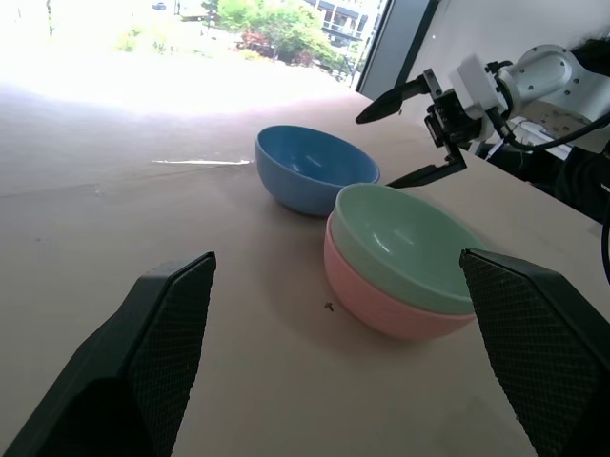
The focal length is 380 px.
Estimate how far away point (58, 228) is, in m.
0.28
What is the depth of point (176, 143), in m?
0.44
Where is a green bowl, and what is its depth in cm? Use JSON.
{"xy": [396, 240], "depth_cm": 34.6}
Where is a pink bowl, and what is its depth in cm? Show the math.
Pixel: (388, 314)
Edges: (324, 252), (443, 335)
Span in the image = √((443 − 324)² + (335 − 252)²) = 145 px
Real span ≈ 9.6 cm
Distance from the camera = focal length × real span ÷ span in the image = 380 × 9.6 ÷ 145 = 25.2 cm
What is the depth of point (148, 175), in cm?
36.7
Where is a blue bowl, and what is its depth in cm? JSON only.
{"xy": [306, 164], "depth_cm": 44.8}
